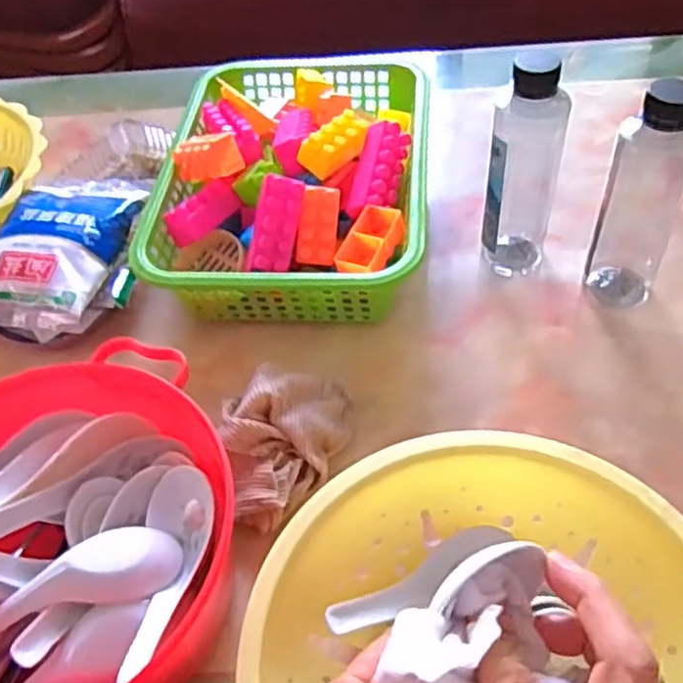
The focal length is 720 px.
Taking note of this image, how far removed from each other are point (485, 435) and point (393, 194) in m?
0.231

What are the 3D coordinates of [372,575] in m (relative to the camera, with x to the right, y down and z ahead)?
(0.019, 0.142, 0.436)

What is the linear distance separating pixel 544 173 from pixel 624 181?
83mm

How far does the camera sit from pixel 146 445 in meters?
0.465

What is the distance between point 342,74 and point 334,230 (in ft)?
0.710

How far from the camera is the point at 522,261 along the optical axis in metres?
0.607

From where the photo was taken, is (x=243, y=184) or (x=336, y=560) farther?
(x=243, y=184)

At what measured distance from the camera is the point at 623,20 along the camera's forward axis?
3.883ft

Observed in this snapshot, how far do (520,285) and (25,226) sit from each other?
414 mm

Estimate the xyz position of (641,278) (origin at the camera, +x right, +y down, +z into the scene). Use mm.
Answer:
(240, -51, 574)

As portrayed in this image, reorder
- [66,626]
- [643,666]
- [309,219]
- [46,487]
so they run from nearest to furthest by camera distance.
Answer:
[643,666] < [66,626] < [46,487] < [309,219]

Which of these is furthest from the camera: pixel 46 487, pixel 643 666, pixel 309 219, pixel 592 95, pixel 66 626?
pixel 592 95

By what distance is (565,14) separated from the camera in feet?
3.906

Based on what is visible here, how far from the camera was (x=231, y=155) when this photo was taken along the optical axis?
0.579 m

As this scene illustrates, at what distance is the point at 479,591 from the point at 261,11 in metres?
1.230

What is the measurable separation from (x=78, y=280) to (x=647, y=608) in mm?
454

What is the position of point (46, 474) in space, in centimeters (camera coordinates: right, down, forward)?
(-17.6, 7.9, 43.3)

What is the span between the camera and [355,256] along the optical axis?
557 millimetres

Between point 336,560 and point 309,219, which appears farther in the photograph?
point 309,219

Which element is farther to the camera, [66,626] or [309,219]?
[309,219]

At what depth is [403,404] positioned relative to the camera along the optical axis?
535 millimetres

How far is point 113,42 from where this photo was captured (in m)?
1.277

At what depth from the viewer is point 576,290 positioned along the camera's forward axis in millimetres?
586
